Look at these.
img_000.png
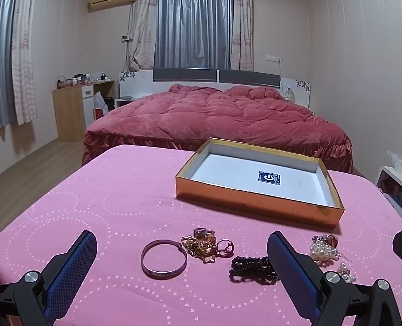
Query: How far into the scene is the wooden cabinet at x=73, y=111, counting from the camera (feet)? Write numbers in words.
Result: seven feet
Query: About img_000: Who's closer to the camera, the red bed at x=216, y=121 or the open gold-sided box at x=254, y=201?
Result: the open gold-sided box
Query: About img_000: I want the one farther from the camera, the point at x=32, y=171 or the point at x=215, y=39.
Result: the point at x=215, y=39
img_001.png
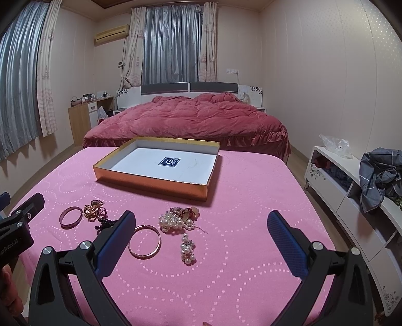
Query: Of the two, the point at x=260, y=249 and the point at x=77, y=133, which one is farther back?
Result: the point at x=77, y=133
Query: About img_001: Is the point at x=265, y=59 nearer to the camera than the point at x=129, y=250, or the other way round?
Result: the point at x=129, y=250
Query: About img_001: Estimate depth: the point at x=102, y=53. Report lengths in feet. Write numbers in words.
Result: seven feet
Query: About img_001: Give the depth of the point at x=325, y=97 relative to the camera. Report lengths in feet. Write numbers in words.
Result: three feet
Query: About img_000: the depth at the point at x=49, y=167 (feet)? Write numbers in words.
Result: five feet
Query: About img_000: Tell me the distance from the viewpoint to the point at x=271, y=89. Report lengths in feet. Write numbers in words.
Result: seven feet
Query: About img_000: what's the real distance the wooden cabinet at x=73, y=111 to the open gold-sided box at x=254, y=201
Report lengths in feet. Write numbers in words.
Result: eight feet
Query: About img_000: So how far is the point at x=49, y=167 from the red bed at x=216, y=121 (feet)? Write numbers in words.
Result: five feet
